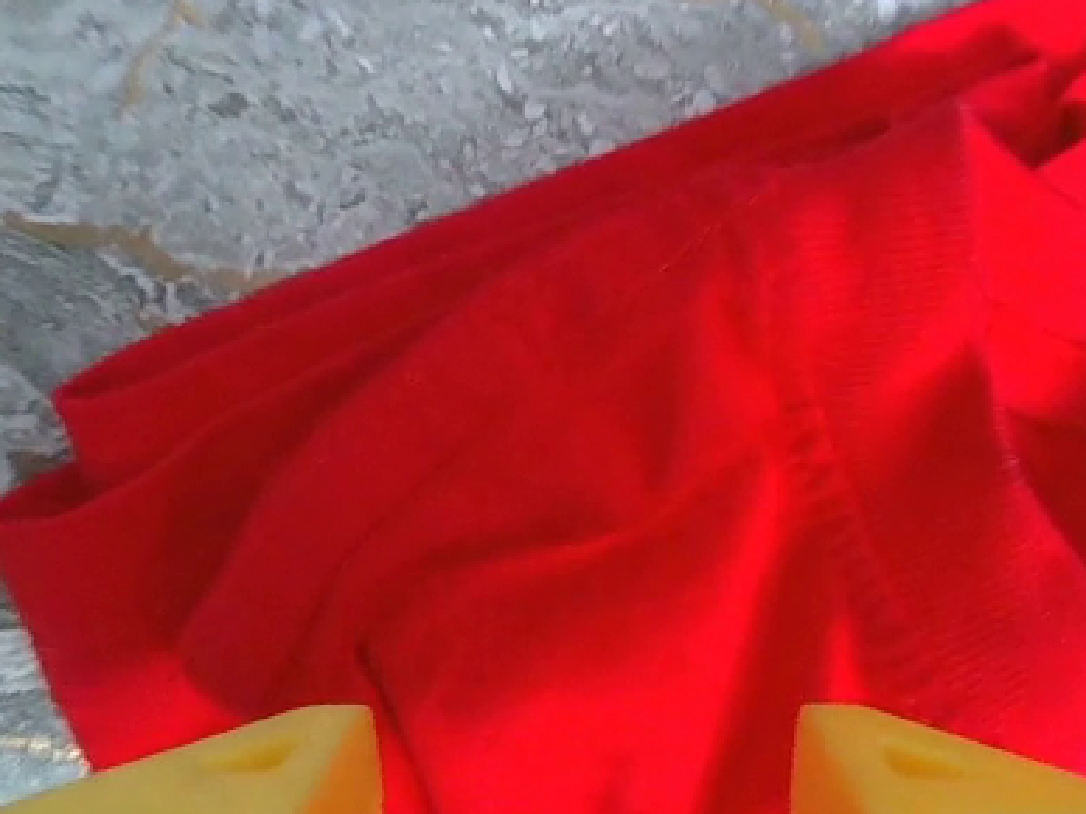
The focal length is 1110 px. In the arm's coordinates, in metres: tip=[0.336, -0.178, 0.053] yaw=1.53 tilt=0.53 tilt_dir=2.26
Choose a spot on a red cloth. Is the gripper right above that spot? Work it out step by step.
Red cloth: pixel (851, 391)
Going straight down, the gripper lands at: (496, 672)
Offset right in the picture ≈ 0.039 m
Offset up in the picture ≈ 0.028 m
Picture right, in the arm's axes = (cos(yaw), sin(yaw)) = (cos(1.53), sin(1.53)) = (0.041, 0.999)
Picture up, in the arm's axes = (-sin(yaw), cos(yaw)) = (-0.999, 0.041)
Move = offset right × picture right + offset up × picture up = 0.039 × (0.041, 0.999) + 0.028 × (-0.999, 0.041) = (-0.026, 0.040) m
Goal = tip + move = (0.336, -0.178) + (-0.026, 0.040) = (0.310, -0.138) m
Length of the move = √((-0.026)² + 0.040²) = 0.048 m
Lined up (within 0.02 m)? 0.048 ≥ 0.02, so no
